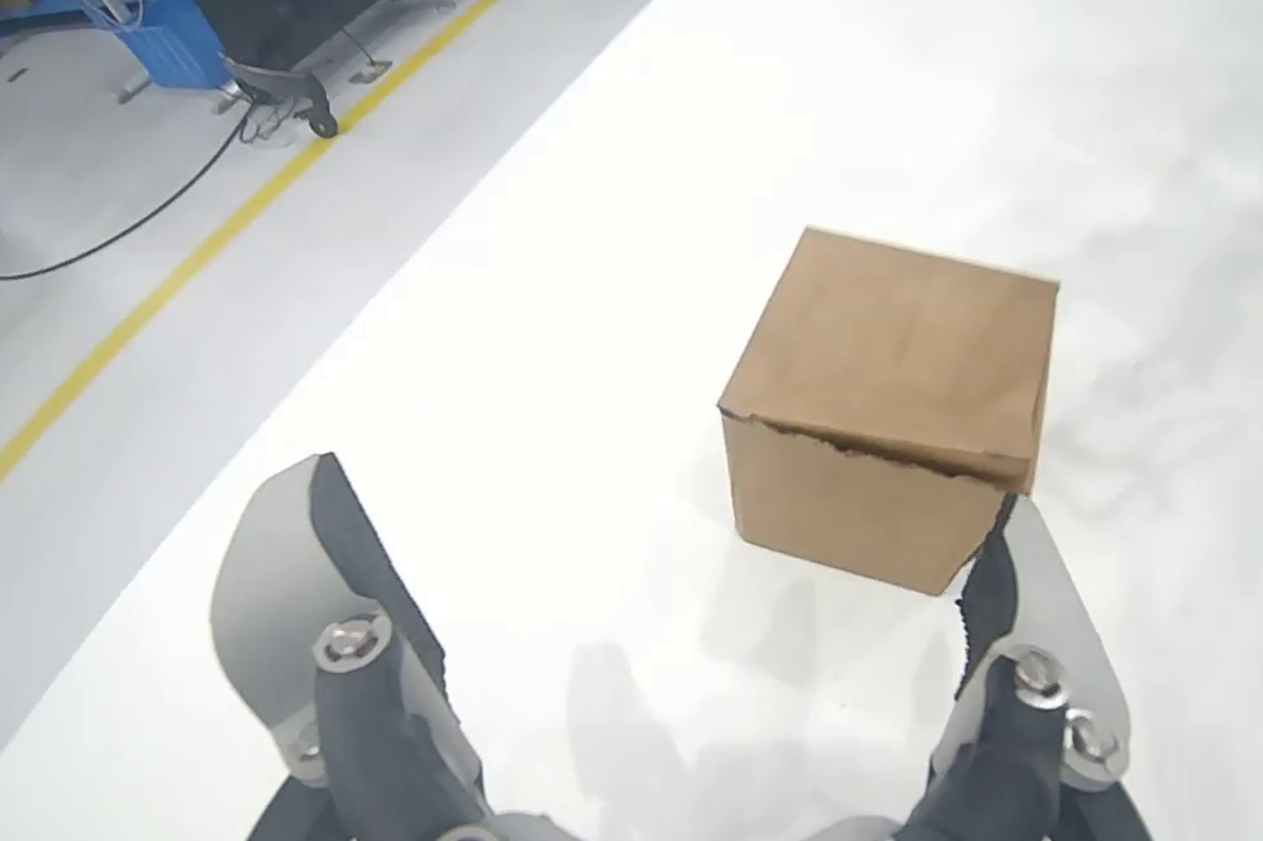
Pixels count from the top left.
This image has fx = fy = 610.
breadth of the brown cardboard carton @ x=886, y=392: 79 mm
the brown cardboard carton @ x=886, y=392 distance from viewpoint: 160 mm
